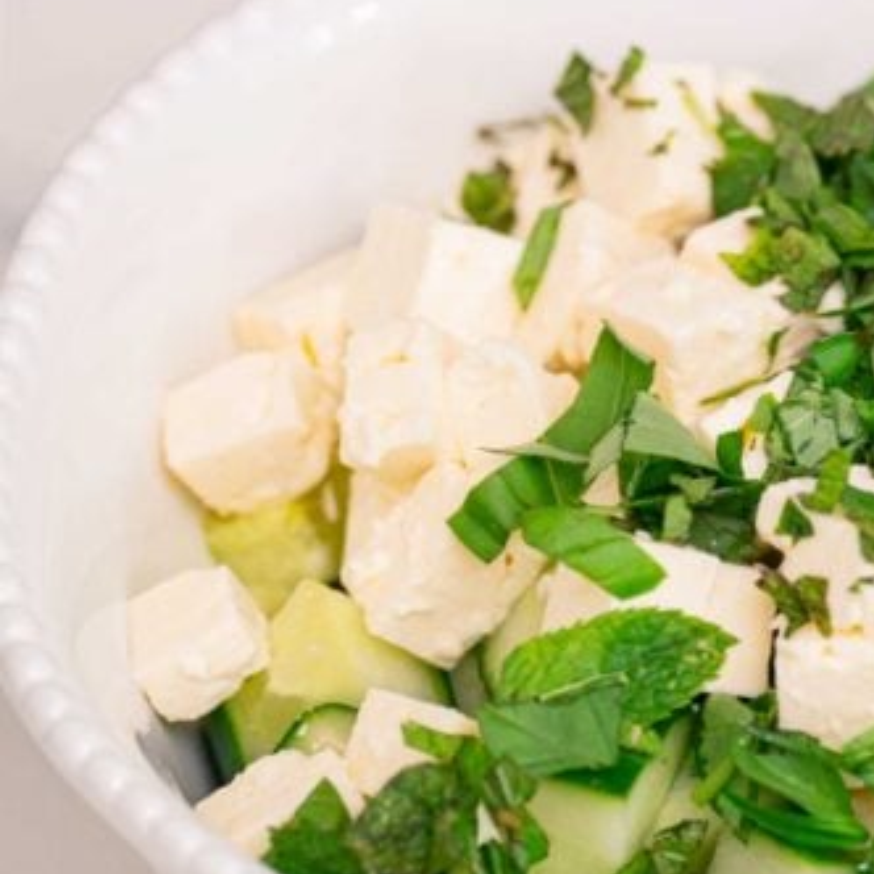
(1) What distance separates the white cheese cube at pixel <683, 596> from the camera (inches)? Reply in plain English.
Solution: The estimated depth of the white cheese cube at pixel <683, 596> from the camera is 21.7 inches.
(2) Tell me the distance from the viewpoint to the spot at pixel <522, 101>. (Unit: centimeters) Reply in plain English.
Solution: In this image, the depth of the spot at pixel <522, 101> is roughly 63.7 centimeters.
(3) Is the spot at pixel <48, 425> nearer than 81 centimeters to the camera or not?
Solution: Yes
